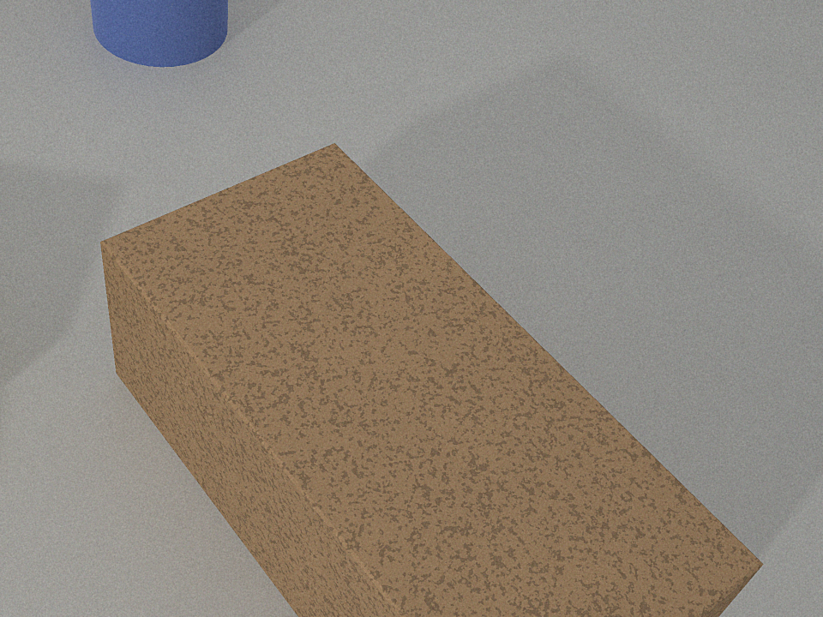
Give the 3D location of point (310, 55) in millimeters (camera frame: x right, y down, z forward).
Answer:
(-46, -116, 490)

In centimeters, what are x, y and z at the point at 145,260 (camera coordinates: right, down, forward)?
(-7.7, -1.4, 31.1)

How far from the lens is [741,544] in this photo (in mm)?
277

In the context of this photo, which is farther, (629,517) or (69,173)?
(69,173)

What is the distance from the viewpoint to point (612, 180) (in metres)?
0.463

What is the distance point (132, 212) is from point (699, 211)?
0.772 ft

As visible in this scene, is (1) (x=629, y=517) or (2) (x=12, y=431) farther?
(2) (x=12, y=431)

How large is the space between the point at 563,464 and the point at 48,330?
19.1 centimetres

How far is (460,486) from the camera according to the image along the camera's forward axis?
27.7 cm

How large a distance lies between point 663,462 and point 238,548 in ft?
0.487

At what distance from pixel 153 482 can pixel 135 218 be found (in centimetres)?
11.7

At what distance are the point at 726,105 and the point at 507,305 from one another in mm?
179

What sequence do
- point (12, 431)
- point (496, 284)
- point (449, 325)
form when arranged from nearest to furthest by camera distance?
point (449, 325), point (12, 431), point (496, 284)

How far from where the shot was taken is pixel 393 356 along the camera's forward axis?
30.1cm

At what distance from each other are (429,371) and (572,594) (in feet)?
0.239

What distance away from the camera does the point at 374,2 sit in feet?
1.717

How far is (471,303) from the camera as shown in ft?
1.041

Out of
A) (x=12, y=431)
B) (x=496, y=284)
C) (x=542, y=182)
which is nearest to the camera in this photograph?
(x=12, y=431)

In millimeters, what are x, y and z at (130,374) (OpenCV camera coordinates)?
(-92, 22, 349)

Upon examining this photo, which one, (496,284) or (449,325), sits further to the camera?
(496,284)

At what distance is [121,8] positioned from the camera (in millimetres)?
449

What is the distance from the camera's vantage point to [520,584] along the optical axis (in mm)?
261

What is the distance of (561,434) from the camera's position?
0.291m
